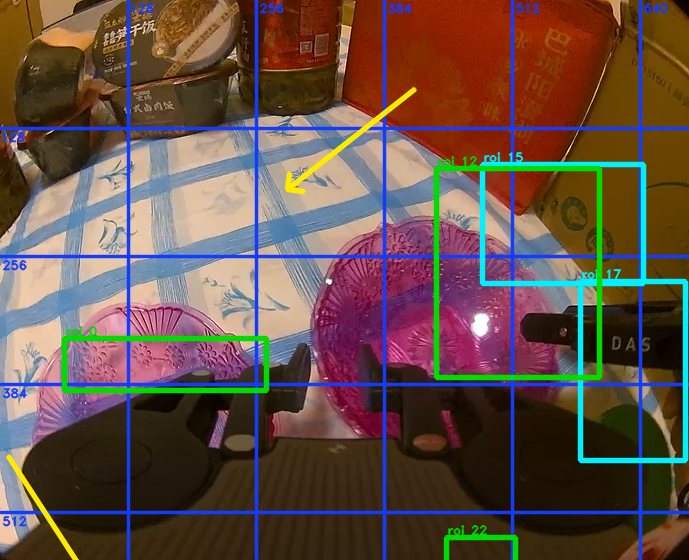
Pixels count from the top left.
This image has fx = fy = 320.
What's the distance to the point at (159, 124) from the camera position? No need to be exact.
~14in
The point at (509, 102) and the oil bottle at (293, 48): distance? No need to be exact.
~11in
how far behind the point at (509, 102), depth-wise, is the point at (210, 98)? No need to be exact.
~3in
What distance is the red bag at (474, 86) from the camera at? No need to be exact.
~12in
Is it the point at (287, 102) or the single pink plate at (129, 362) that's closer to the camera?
the single pink plate at (129, 362)
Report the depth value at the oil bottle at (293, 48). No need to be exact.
~13in
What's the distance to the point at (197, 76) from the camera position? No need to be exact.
~12in
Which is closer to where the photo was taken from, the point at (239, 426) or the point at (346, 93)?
the point at (239, 426)
